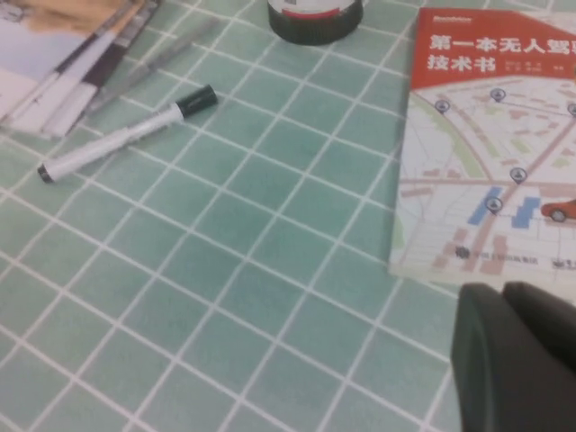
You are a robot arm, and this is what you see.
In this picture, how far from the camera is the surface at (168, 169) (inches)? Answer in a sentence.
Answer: The camera is separated from the surface at (168, 169) by 16.2 inches.
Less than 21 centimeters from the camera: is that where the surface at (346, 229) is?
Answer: No.
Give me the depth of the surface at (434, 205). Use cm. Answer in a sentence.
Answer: The surface at (434, 205) appears at a camera distance of 35.3 centimeters.
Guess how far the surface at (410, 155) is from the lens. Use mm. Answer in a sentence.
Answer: From where the picture was taken, the surface at (410, 155) is about 377 millimeters away.
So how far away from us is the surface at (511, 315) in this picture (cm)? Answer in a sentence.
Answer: From the viewpoint of this photo, the surface at (511, 315) is 9.6 centimeters away.
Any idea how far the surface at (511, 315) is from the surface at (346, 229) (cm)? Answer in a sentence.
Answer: The surface at (346, 229) lies at a distance from the surface at (511, 315) of about 27.2 centimeters.
